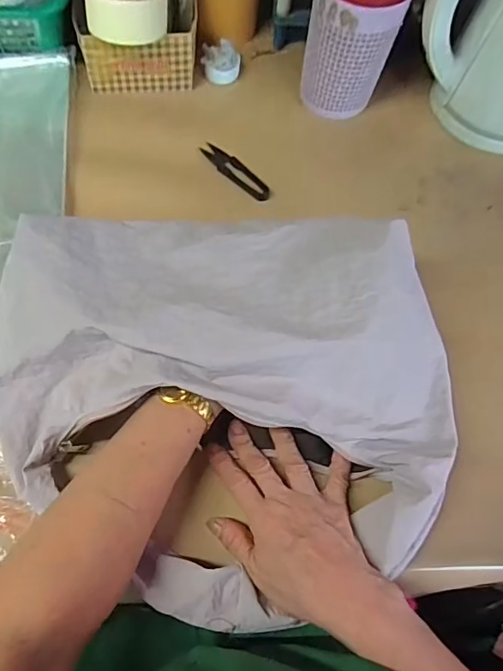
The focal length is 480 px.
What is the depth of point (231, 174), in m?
0.508
